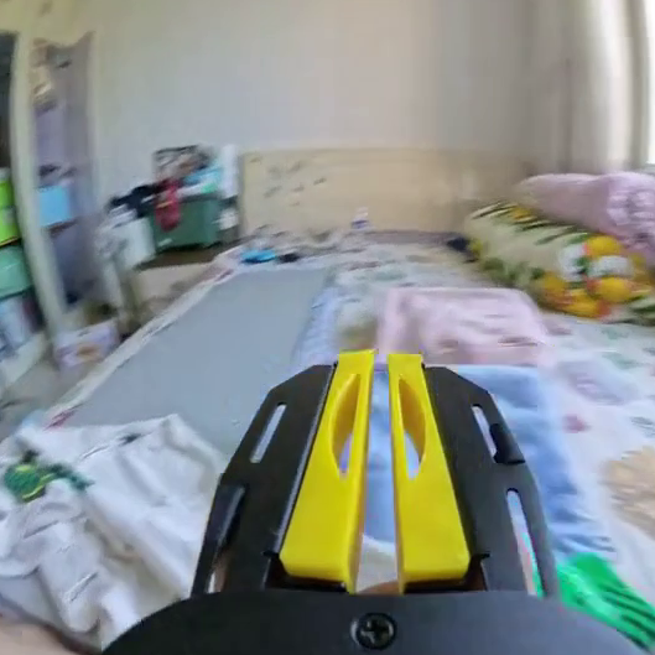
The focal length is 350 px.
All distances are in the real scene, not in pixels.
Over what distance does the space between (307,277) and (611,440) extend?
1.506 metres

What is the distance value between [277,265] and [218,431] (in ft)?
5.123

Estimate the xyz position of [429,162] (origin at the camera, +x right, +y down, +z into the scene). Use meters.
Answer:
(0.787, -1.369, 2.641)

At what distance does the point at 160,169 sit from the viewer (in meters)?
2.773

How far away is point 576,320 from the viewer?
1.196m

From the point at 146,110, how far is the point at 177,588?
3431 millimetres

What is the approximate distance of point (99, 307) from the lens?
329.9cm

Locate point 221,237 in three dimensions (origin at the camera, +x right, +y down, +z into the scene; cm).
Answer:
(-85.8, -72.4, 273.5)

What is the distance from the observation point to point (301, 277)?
180.7 cm

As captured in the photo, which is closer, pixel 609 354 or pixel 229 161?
pixel 609 354

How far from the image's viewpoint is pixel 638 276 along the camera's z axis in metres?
1.120

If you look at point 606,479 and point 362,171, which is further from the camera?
point 362,171

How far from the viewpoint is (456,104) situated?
8.060 feet

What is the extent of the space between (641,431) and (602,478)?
0.234m

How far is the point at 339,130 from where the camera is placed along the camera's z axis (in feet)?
8.584

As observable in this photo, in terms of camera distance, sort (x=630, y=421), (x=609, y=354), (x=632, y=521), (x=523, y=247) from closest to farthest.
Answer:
(x=632, y=521), (x=630, y=421), (x=609, y=354), (x=523, y=247)

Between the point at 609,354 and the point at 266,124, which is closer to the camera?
the point at 609,354

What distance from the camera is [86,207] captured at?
113.54 inches

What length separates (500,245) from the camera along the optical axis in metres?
1.637

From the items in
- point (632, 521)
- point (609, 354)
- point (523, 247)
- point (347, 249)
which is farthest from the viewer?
point (347, 249)

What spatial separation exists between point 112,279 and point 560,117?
139.12 inches

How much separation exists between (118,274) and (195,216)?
0.760 metres

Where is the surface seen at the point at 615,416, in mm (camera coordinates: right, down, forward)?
(705, 205, 649)
